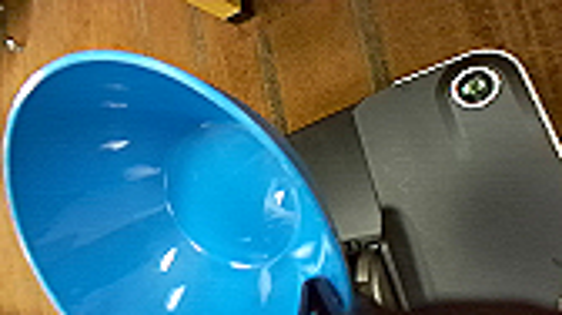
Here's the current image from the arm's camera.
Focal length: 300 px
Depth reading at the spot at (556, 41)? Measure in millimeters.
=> Relative to the camera, the spot at (556, 41) sits at a depth of 451mm.
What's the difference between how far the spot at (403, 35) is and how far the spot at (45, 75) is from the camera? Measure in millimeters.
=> The camera's distance to the spot at (403, 35) is greater than its distance to the spot at (45, 75) by 580mm.
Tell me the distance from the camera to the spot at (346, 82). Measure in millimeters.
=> The spot at (346, 82) appears at a camera distance of 777mm.
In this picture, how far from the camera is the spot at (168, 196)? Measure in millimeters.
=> The camera is separated from the spot at (168, 196) by 195mm.
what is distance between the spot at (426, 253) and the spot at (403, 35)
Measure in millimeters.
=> Going straight from the spot at (426, 253) to the spot at (403, 35) covers 491mm.
